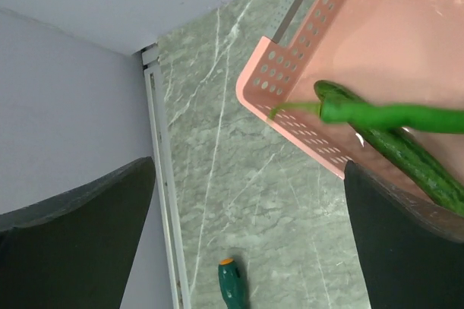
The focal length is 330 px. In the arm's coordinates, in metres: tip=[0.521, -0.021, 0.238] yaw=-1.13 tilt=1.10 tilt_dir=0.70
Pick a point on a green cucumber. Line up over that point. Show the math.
Green cucumber: pixel (392, 142)
Going straight down, the gripper lands at: (331, 173)
Offset right in the image ≈ 0.043 m
Offset up in the image ≈ 0.027 m
Image right, in the arm's axes = (cos(yaw), sin(yaw)) = (cos(-1.13), sin(-1.13)) = (0.427, -0.904)
Image up, in the arm's axes = (-sin(yaw), cos(yaw)) = (0.904, 0.427)
Move = offset right * image right + offset up * image up = 0.043 * (0.427, -0.904) + 0.027 * (0.904, 0.427) = (0.043, -0.027) m
Goal = tip + move = (0.521, -0.021) + (0.043, -0.027) = (0.564, -0.048) m
Length of the move = sqrt(0.043^2 + (-0.027)^2) = 0.051 m
Lined up already (within 0.02 m)? 0.051 >= 0.02, so no
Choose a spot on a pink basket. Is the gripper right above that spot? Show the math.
Pink basket: pixel (443, 26)
Going straight down, the gripper lands at: (331, 173)
Offset right in the image ≈ 0.092 m
Offset up in the image ≈ 0.138 m
Image right, in the arm's axes = (cos(yaw), sin(yaw)) = (cos(-1.13), sin(-1.13)) = (0.427, -0.904)
Image up, in the arm's axes = (-sin(yaw), cos(yaw)) = (0.904, 0.427)
Move = offset right * image right + offset up * image up = 0.092 * (0.427, -0.904) + 0.138 * (0.904, 0.427) = (0.164, -0.024) m
Goal = tip + move = (0.521, -0.021) + (0.164, -0.024) = (0.685, -0.045) m
Length of the move = sqrt(0.164^2 + (-0.024)^2) = 0.166 m
Lined up (within 0.02 m)? 0.166 >= 0.02, so no
